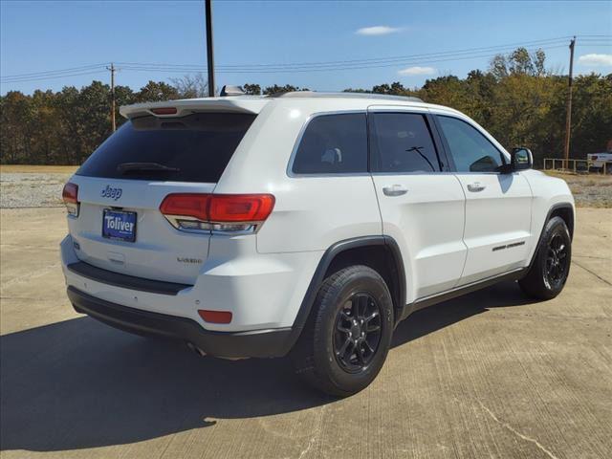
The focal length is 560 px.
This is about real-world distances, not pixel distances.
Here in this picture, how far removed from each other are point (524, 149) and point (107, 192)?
352 centimetres

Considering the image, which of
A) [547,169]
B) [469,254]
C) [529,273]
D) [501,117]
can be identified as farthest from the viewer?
[501,117]

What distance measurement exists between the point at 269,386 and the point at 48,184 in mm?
24217

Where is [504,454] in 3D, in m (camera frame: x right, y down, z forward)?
(1.01, 1.15, 2.87)

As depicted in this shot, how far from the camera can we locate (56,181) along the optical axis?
2761 cm

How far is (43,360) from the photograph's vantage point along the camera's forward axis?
437 centimetres

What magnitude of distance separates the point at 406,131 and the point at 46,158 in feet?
274

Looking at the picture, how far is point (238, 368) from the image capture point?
409cm

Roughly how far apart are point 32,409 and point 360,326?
2155mm

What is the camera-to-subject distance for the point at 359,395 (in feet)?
11.7

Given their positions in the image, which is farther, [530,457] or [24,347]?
[24,347]

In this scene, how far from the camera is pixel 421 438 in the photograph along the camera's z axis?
119 inches

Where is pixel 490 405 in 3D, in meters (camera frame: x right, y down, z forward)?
(1.11, 1.06, 3.37)

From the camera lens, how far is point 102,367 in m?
4.18

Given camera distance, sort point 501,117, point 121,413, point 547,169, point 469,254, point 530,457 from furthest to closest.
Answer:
point 501,117, point 547,169, point 469,254, point 121,413, point 530,457

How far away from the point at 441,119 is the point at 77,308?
2.94 meters

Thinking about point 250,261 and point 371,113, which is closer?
point 250,261

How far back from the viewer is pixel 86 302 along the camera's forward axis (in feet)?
11.4

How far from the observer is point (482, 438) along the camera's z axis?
3.02 metres

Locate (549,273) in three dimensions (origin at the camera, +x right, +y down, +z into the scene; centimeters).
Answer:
(235, 42, 541)

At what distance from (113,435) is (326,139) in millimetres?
2122

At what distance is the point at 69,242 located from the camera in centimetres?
382

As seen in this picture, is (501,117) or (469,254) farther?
(501,117)
